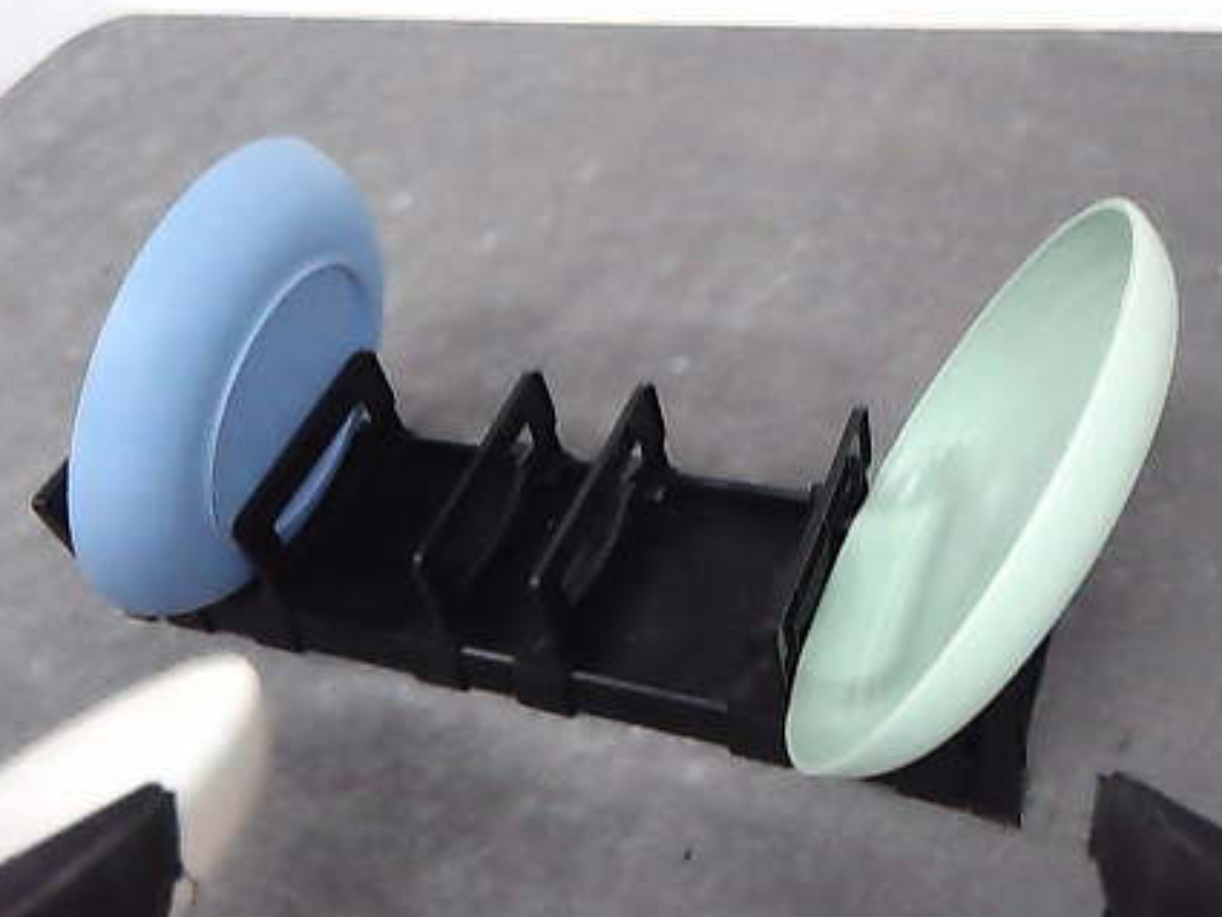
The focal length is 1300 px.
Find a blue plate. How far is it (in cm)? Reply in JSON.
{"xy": [251, 291], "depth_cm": 46.0}
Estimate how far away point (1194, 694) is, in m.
0.447
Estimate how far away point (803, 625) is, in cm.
46.4
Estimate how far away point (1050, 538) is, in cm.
31.5
